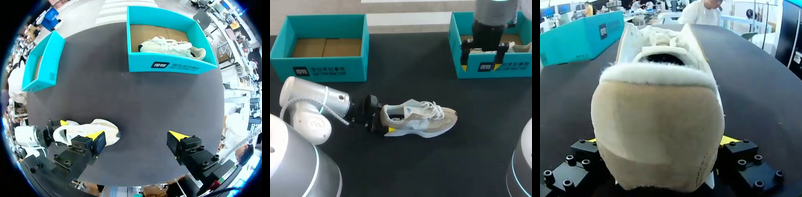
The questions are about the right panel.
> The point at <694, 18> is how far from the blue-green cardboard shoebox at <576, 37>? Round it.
113 cm
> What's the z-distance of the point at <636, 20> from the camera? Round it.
211 cm
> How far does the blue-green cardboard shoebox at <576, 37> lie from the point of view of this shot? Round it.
30 cm
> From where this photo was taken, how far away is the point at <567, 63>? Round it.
34 cm
